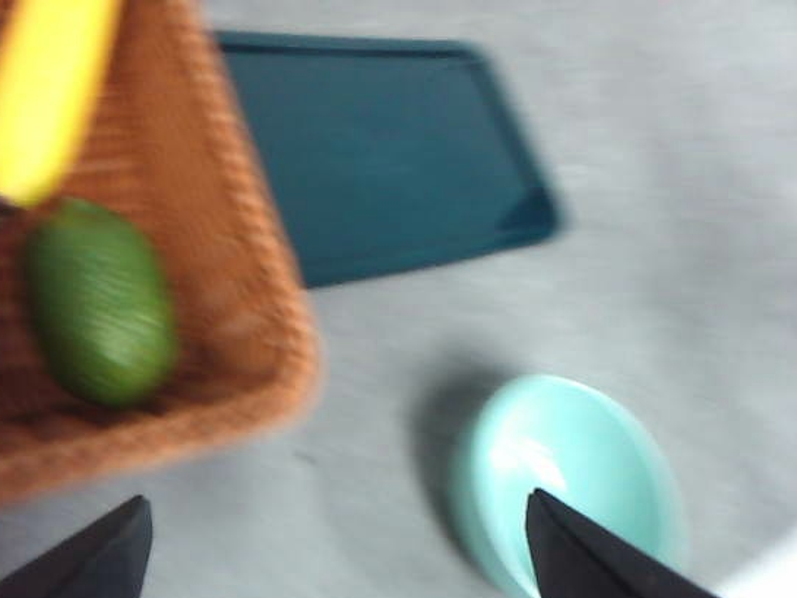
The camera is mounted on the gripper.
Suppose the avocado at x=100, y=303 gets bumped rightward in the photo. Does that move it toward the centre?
yes
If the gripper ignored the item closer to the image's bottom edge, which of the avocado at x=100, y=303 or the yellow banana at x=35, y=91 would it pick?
the yellow banana
